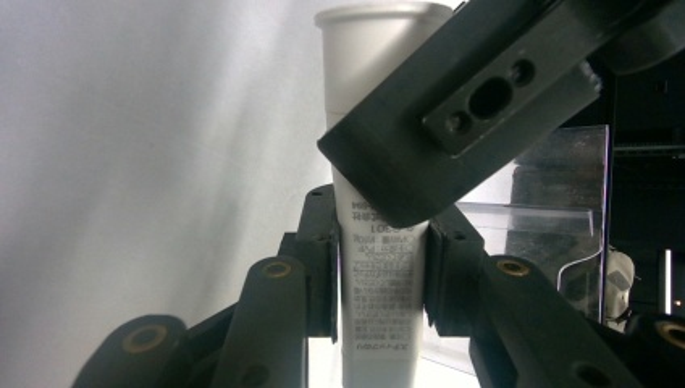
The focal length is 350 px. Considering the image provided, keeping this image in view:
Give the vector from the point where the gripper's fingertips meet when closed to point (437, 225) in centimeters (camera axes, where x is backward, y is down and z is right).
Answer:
(3.4, 0.1, 1.2)

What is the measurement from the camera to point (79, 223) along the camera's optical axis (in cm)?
8.7

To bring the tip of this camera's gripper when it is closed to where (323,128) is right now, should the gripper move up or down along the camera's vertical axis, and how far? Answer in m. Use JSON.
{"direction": "up", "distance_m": 0.036}

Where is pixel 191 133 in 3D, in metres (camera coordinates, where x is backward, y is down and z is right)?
(-0.109, -0.019, -0.047)

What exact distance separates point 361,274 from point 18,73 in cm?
8.8

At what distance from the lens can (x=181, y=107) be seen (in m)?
0.107

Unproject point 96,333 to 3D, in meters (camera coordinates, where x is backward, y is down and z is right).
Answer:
(-0.091, 0.037, -0.064)

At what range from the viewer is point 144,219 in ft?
0.326

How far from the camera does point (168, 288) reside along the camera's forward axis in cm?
10.6

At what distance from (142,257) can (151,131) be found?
3.6cm

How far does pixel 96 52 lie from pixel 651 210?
1973mm

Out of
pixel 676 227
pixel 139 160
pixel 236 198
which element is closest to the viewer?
pixel 139 160

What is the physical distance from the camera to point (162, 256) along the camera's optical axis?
104 mm

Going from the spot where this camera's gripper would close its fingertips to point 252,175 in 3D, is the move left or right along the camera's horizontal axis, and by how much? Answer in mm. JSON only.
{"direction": "left", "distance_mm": 41}

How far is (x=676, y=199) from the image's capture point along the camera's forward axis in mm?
1463

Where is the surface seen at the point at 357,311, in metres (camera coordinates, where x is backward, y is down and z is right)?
(-0.083, 0.028, 0.004)

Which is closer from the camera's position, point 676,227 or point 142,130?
point 142,130

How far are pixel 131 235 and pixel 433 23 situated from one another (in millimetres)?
93

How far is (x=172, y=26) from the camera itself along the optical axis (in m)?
0.103

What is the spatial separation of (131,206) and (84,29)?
4.6cm

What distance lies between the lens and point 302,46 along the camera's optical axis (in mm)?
146

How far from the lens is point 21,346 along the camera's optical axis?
80 mm

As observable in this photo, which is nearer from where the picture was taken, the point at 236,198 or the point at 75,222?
the point at 75,222

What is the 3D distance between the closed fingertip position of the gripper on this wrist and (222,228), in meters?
0.050

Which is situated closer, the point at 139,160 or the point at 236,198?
the point at 139,160

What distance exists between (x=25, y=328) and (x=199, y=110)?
0.071m

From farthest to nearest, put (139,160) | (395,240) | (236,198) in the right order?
(236,198), (139,160), (395,240)
